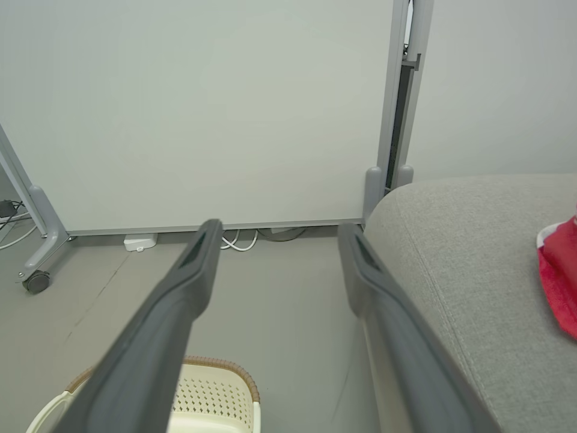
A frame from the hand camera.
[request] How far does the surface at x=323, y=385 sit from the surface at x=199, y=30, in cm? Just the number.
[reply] 75.7
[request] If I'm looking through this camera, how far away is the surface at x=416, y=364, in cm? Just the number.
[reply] 6.3
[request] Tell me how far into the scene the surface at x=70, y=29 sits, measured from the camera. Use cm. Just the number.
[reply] 59.2
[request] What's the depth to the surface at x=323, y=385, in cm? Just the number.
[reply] 56.1
